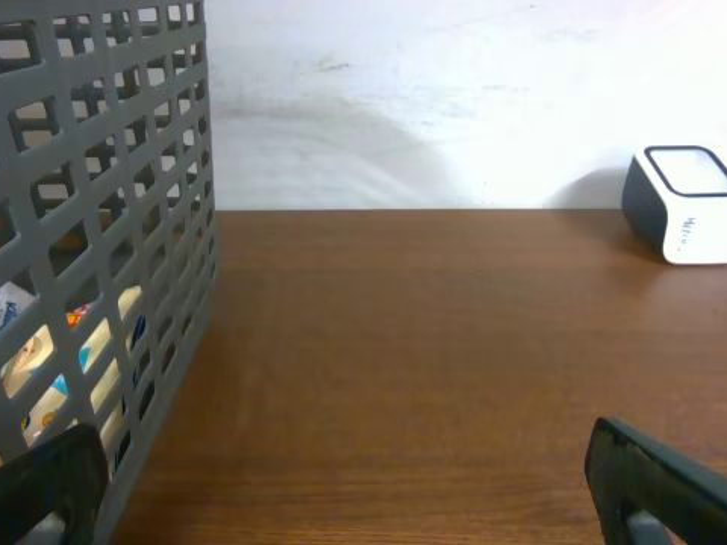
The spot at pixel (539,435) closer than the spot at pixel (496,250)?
Yes.
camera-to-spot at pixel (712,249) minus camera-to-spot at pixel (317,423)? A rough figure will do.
167 mm.
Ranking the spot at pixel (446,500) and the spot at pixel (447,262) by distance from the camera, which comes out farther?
The spot at pixel (447,262).
